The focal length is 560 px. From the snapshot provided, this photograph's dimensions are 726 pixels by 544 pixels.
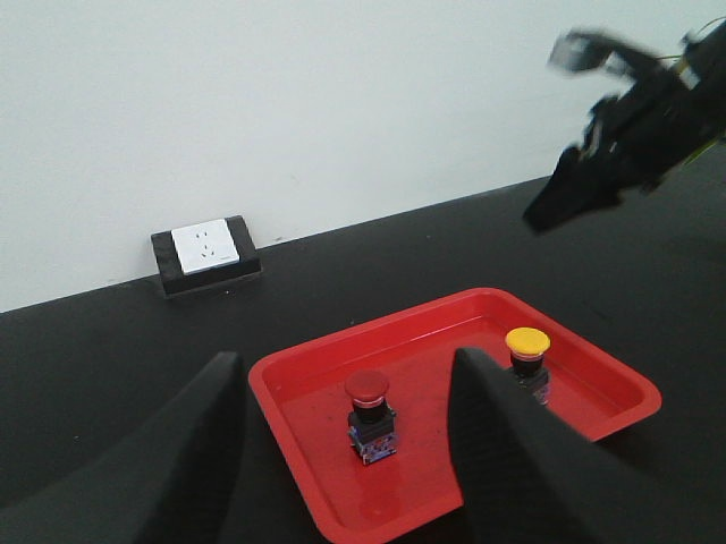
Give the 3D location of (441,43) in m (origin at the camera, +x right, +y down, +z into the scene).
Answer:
(0.152, -0.354, 0.977)

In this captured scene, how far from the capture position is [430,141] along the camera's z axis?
1.039m

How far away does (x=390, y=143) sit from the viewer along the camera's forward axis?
100.6 centimetres

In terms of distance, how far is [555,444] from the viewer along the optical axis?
8.2cm

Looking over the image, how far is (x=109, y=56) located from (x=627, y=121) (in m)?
0.677

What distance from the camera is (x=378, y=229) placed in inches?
39.27

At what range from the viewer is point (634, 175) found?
385 mm

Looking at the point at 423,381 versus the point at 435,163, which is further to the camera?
the point at 435,163

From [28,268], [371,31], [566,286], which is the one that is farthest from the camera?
[371,31]

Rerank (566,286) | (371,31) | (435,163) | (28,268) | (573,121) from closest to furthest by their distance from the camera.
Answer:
(566,286)
(28,268)
(371,31)
(435,163)
(573,121)

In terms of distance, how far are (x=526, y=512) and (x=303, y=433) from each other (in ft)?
1.593

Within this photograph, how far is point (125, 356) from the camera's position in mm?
699

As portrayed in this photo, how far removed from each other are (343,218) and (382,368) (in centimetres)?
44.3

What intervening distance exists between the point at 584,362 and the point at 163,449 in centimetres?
56.4

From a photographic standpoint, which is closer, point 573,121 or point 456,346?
point 456,346

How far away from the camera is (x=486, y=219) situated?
999 millimetres

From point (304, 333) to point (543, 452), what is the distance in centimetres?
64.0

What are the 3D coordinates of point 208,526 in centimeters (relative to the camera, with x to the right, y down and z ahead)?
(-2.4, 4.5, 9.2)

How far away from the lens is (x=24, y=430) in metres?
0.589

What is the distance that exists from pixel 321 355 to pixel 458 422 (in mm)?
520

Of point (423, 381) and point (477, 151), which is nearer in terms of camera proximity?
point (423, 381)

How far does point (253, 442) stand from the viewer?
535 millimetres

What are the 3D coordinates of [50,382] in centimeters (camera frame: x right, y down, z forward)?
(-35.6, 15.8, 66.3)
